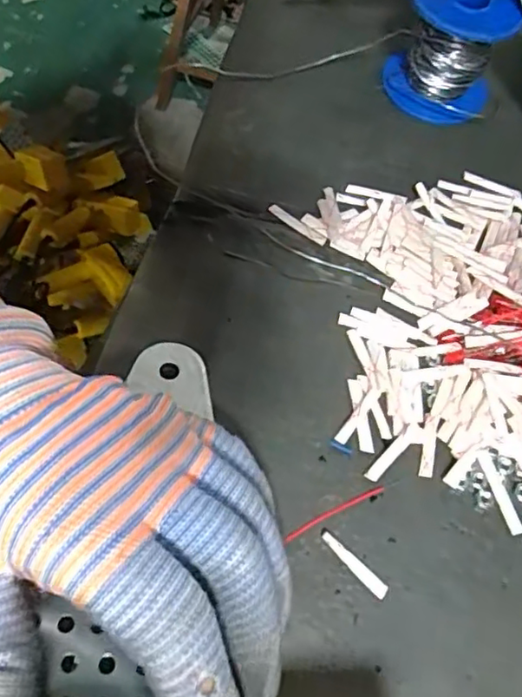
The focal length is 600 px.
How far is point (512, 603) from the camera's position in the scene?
23.2 cm

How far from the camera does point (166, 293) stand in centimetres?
28.2

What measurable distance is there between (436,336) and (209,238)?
11.7 cm

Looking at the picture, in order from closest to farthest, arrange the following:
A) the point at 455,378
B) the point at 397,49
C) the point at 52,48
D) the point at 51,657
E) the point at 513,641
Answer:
the point at 51,657 < the point at 513,641 < the point at 455,378 < the point at 397,49 < the point at 52,48

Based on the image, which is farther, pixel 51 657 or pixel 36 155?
pixel 36 155

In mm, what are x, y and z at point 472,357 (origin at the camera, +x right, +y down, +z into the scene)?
(94, 3, 268)

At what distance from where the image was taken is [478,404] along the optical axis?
25.7cm

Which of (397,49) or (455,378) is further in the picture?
(397,49)

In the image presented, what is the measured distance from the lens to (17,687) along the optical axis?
16.5 centimetres

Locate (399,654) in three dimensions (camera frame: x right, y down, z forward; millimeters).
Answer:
(49, 107, 220)

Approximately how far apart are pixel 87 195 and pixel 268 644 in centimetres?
94.8

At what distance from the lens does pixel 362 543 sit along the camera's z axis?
23.5 centimetres

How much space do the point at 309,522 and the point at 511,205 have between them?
19.9 cm

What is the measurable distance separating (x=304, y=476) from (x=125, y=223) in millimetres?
867

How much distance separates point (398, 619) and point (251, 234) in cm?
17.7

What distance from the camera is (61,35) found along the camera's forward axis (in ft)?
4.873

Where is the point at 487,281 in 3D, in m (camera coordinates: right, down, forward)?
(0.110, -0.033, 0.289)

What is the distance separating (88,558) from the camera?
0.154 metres

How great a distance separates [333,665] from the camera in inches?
8.58

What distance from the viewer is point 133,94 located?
1.424m

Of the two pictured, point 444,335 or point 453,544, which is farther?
point 444,335

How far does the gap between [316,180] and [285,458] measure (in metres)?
0.150

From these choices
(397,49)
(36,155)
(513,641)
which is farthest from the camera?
(36,155)
